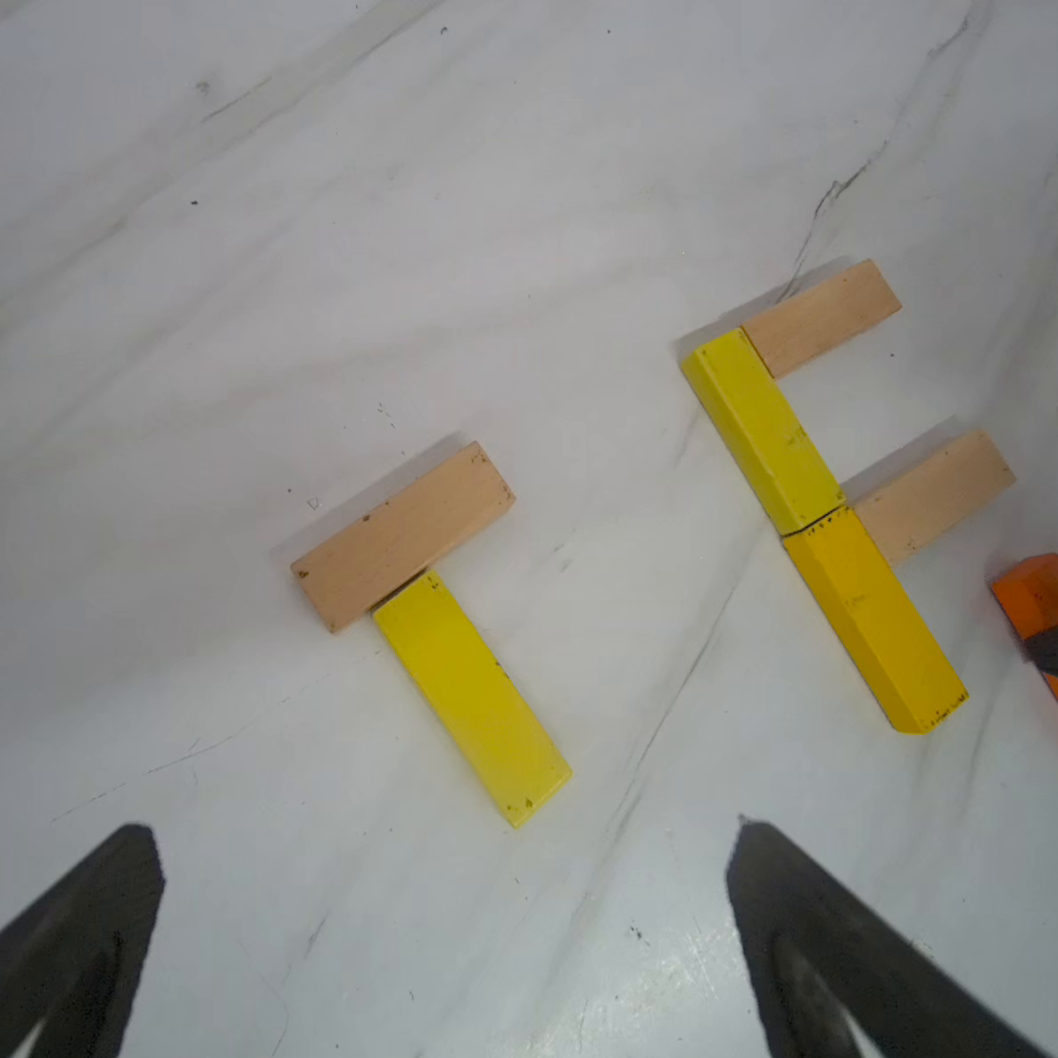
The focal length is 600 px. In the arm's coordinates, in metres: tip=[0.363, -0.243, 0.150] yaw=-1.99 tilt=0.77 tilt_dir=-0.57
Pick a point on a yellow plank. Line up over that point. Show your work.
Yellow plank: pixel (470, 694)
Where the gripper would land: (394, 774)
Gap right in the image ≈ 0.027 m
Gap up in the image ≈ 0.026 m
Image right, in the arm's axes = (cos(yaw), sin(yaw)) = (cos(-1.99), sin(-1.99)) = (-0.407, -0.913)
Image up, in the arm's axes = (-sin(yaw), cos(yaw)) = (0.913, -0.407)
Move = gap right * image right + gap up * image up = 0.027 * (-0.407, -0.913) + 0.026 * (0.913, -0.407) = (0.013, -0.035) m
Goal = tip + move = (0.363, -0.243) + (0.013, -0.035) = (0.376, -0.278) m
Distance to move = sqrt(0.013^2 + (-0.035)^2) = 0.037 m
Already lined up (within 0.02 m)? 0.037 >= 0.02, so no
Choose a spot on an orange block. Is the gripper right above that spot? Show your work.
Orange block: pixel (1045, 594)
Where the gripper would land: (394, 774)
Gap right in the image ≈ 0.291 m
Gap up in the image ≈ 0.067 m
Image right, in the arm's axes = (cos(yaw), sin(yaw)) = (cos(-1.99), sin(-1.99)) = (-0.407, -0.913)
Image up, in the arm's axes = (-sin(yaw), cos(yaw)) = (0.913, -0.407)
Move = gap right * image right + gap up * image up = 0.291 * (-0.407, -0.913) + 0.067 * (0.913, -0.407) = (-0.057, -0.293) m
Goal = tip + move = (0.363, -0.243) + (-0.057, -0.293) = (0.306, -0.536) m
Distance to move = sqrt((-0.057)^2 + (-0.293)^2) = 0.298 m
Lined up (within 0.02 m)? 0.298 >= 0.02, so no
